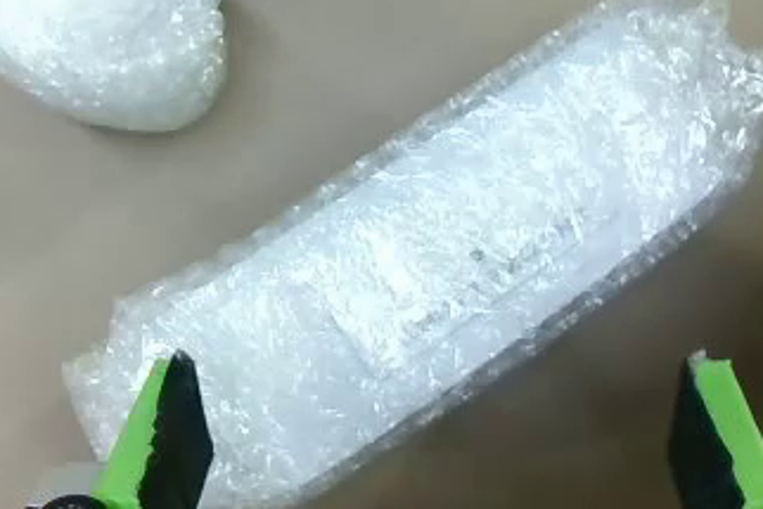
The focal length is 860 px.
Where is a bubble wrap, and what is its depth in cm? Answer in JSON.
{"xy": [475, 235], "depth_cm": 17.5}
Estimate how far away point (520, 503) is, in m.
0.243
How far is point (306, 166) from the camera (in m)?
0.254
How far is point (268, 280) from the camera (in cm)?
16.9
